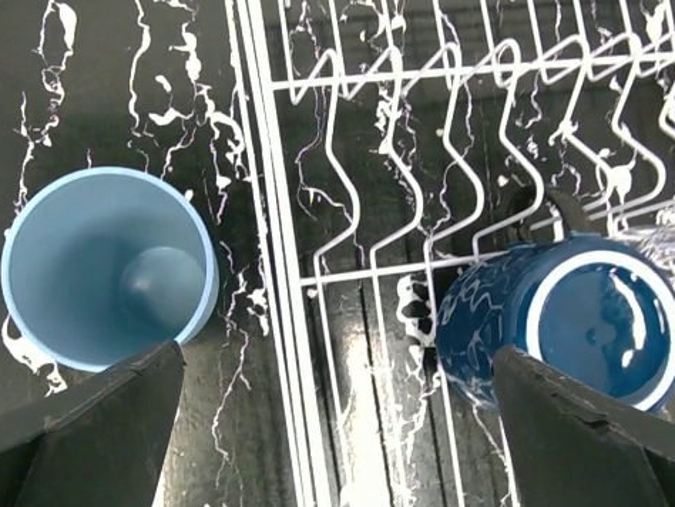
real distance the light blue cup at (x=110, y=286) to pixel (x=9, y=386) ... 8 cm.
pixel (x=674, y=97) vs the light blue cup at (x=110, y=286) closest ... The light blue cup at (x=110, y=286).
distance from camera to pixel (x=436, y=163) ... 34 cm.
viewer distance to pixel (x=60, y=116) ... 32 cm.
